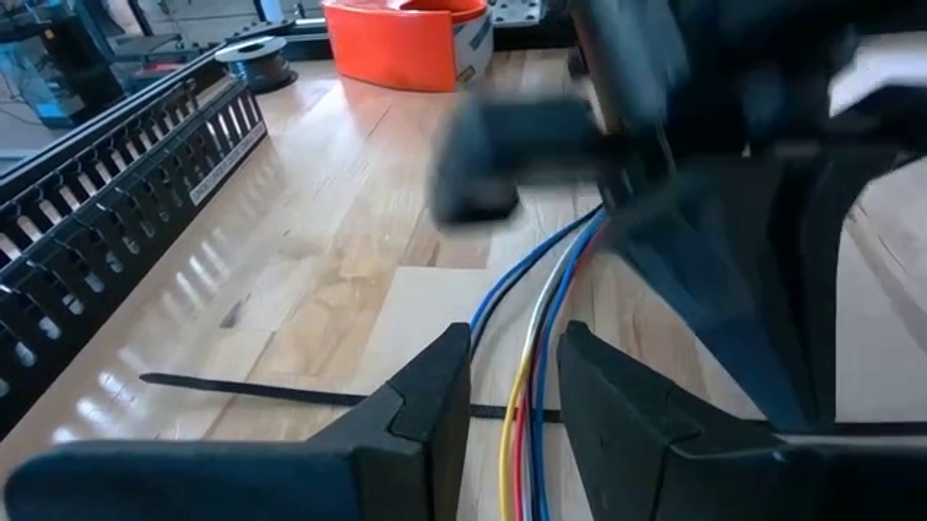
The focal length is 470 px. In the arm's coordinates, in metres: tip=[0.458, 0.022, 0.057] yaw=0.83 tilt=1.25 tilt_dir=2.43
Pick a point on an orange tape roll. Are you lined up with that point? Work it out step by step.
Orange tape roll: at (406, 34)
Spot straight below the gripper: (516, 482)
Offset right in the picture ≈ -0.061 m
Offset up in the picture ≈ 0.353 m
Picture right, in the arm's axes = (cos(yaw), sin(yaw)) = (cos(0.83), sin(0.83)) = (0.675, 0.738)
Picture up, in the arm's axes = (-sin(yaw), cos(yaw)) = (-0.738, 0.675)
Move = offset right · picture right + offset up · picture up = -0.061 · (0.675, 0.738) + 0.353 · (-0.738, 0.675) = (-0.302, 0.193) m
Target = tip + move = (0.458, 0.022) + (-0.302, 0.193) = (0.156, 0.215) m
Distance to move = √((-0.302)² + 0.193²) = 0.358 m
Lined up (within 0.02 m)? 0.358 ≥ 0.02, so no
